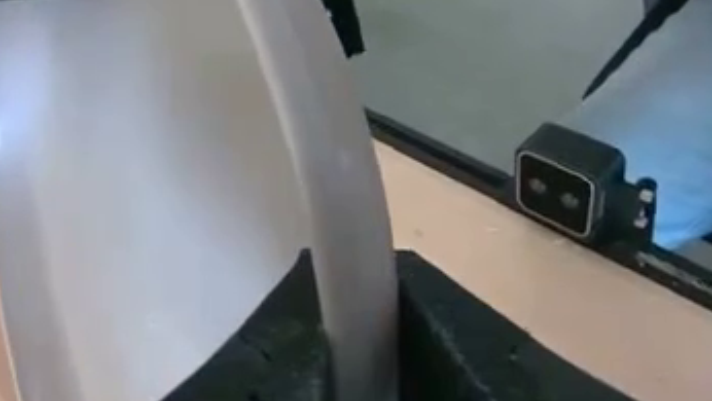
(1) Is the distance from the camera to the surface at column 468, row 77 smaller than the distance from the camera to the surface at column 332, row 66?
Solution: No
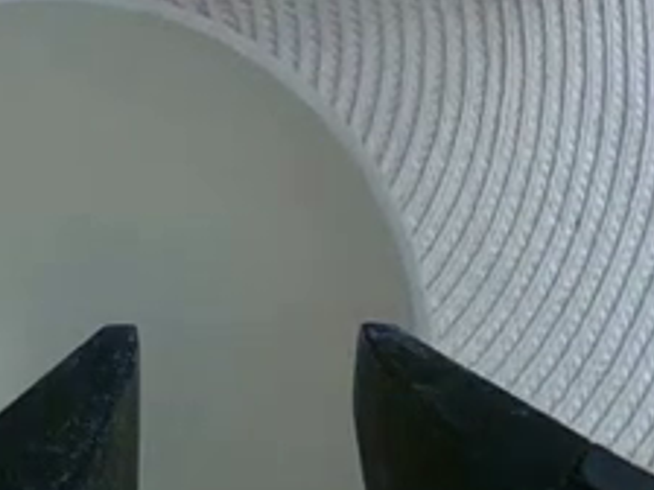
(2) Is the distance from the camera to the surface at column 526, row 33 smaller than the distance from the camera to the surface at column 30, row 62?
Solution: No
